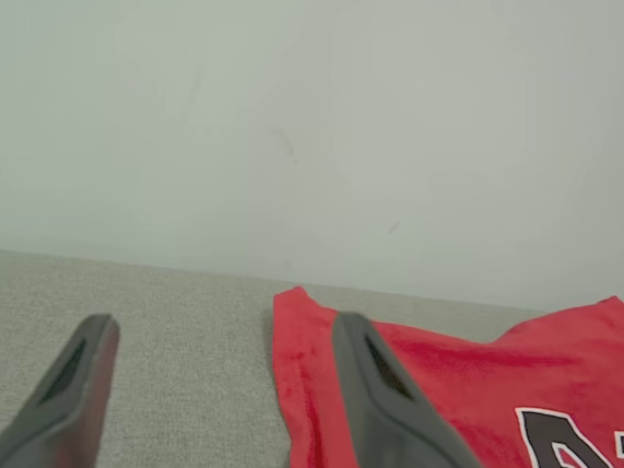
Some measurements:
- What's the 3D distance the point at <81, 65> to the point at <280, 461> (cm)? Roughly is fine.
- 43 centimeters
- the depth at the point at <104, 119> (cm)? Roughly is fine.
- 53 centimeters
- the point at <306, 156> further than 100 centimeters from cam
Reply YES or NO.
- NO
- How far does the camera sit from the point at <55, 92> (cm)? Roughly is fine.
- 51 centimeters
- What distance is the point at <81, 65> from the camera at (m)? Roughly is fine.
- 0.51 meters
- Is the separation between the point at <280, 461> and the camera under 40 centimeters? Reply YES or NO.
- YES
